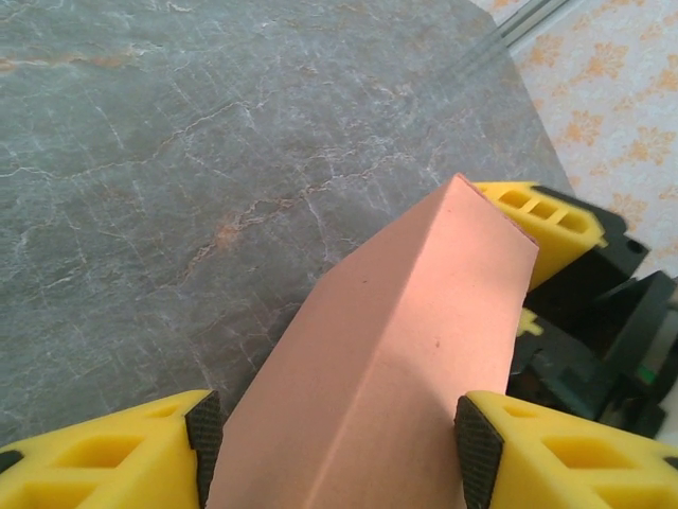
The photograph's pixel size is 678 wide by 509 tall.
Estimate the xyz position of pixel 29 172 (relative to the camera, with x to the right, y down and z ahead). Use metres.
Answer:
(-0.117, -0.032, 0.159)

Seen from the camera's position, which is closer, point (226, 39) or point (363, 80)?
point (226, 39)

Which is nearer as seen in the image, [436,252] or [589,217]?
[436,252]

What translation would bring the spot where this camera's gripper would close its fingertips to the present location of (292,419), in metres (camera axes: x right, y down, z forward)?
(-0.012, 0.008, 0.016)

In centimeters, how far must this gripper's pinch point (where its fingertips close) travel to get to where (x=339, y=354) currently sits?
2.2

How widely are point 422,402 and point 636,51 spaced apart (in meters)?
0.71

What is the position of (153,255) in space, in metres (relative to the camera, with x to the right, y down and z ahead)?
(-0.077, 0.000, 0.178)

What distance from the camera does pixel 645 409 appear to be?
0.12m

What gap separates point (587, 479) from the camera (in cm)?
5.7

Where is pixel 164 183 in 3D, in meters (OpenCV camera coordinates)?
(-0.079, -0.033, 0.193)

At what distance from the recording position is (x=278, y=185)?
9.37 inches

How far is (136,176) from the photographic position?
0.19 meters

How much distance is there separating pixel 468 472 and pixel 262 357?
0.405 ft

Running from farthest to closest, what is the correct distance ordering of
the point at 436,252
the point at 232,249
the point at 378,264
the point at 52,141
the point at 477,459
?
the point at 232,249 → the point at 52,141 → the point at 378,264 → the point at 436,252 → the point at 477,459

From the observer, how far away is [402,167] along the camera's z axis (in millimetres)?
326

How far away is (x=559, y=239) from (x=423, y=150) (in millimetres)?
221

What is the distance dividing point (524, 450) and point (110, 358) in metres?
0.14

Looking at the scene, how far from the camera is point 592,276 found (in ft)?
0.50

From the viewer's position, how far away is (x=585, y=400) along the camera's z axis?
11.3cm

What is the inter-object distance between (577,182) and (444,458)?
2.202ft

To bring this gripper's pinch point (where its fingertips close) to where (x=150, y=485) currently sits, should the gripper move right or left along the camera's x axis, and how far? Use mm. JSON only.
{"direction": "left", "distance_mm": 28}

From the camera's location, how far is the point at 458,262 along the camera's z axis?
4.73 inches

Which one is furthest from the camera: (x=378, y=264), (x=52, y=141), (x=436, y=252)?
(x=52, y=141)

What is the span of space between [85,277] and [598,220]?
0.20m

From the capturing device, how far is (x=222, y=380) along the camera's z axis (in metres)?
0.18

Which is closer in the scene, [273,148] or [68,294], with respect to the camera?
[68,294]

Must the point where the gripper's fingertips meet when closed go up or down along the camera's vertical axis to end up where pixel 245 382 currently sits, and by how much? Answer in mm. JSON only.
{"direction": "down", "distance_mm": 21}
